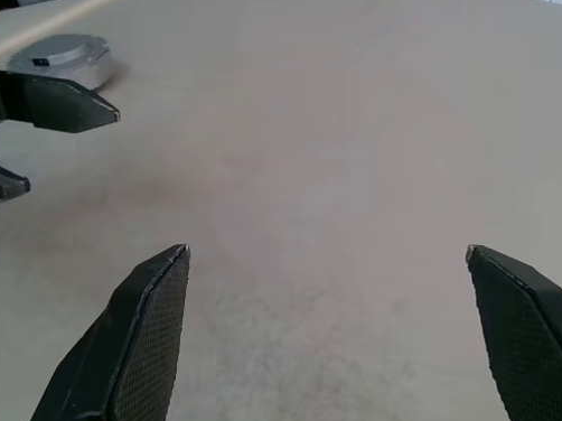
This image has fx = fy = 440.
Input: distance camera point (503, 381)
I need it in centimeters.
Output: 8.5 cm.
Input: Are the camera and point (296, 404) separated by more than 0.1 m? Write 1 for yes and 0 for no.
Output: 1
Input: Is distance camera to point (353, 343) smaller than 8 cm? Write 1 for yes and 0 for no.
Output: 0
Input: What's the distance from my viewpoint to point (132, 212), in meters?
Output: 0.274 m.
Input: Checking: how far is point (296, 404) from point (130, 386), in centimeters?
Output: 12.4 cm.
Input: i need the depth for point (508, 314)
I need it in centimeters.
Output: 8.5 cm.
